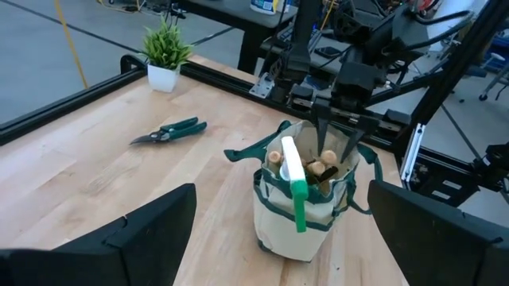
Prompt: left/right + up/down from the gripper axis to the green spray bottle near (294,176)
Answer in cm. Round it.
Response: Go 3 centimeters to the right and 6 centimeters down.

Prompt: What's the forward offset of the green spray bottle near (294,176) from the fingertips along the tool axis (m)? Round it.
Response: I'd say 0.13 meters.

